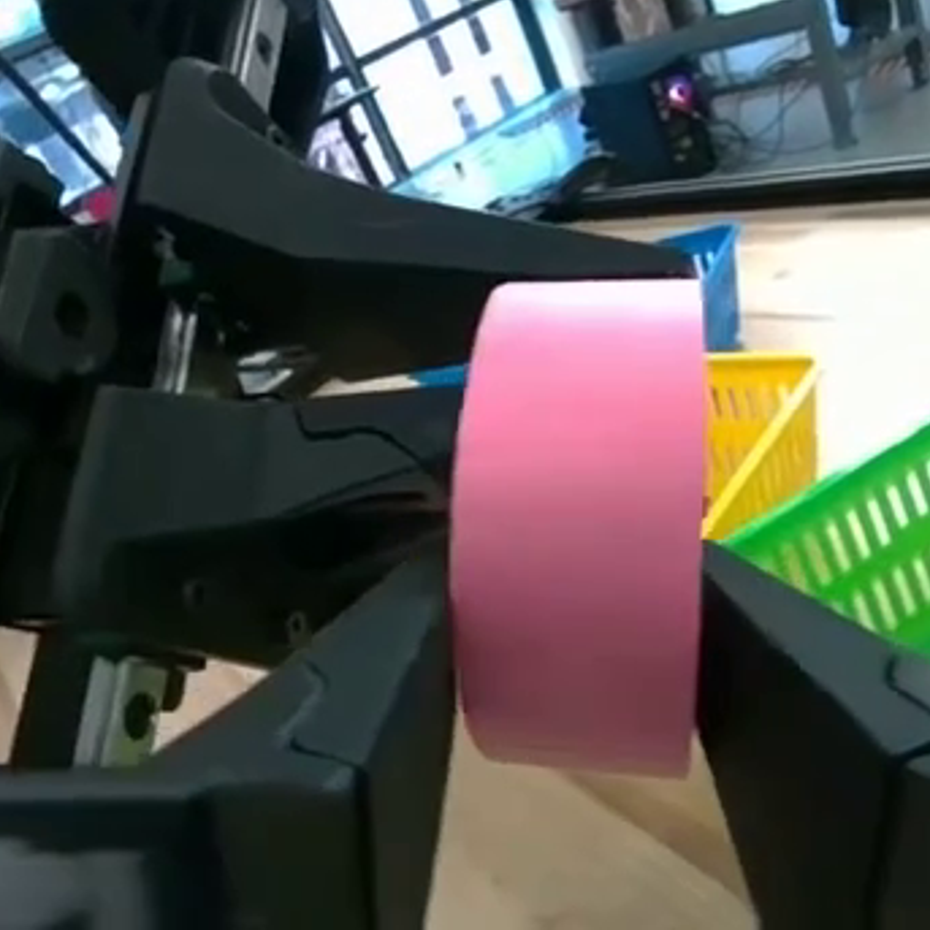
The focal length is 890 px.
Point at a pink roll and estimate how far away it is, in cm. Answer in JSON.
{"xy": [581, 427], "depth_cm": 9.1}
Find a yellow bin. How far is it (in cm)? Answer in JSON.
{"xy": [763, 446], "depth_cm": 26.8}
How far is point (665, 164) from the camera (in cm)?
355.4
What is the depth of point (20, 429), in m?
0.128
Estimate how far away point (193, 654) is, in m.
0.128
